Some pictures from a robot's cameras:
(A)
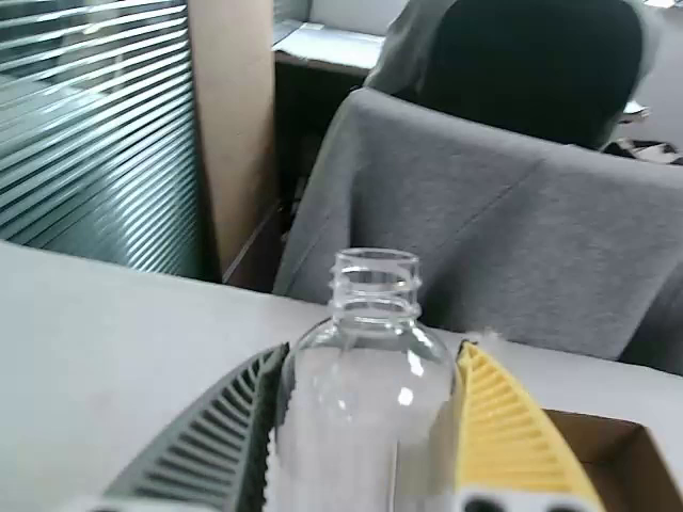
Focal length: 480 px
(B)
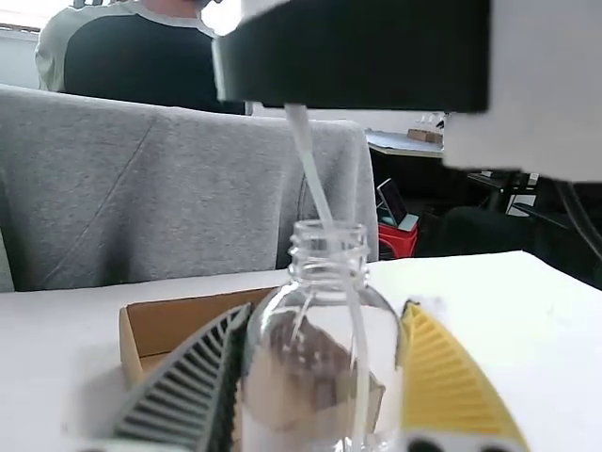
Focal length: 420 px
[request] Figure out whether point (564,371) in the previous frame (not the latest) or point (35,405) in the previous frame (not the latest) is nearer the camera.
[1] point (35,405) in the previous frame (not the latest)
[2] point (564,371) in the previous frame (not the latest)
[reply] 1
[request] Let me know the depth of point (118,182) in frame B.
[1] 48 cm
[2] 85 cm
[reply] 1
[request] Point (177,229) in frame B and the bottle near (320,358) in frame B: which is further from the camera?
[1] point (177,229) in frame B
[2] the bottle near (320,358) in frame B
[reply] 1
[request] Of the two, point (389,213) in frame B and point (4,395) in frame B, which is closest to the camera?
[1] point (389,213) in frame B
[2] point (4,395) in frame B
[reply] 2
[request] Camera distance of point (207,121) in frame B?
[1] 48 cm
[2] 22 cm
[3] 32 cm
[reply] 1
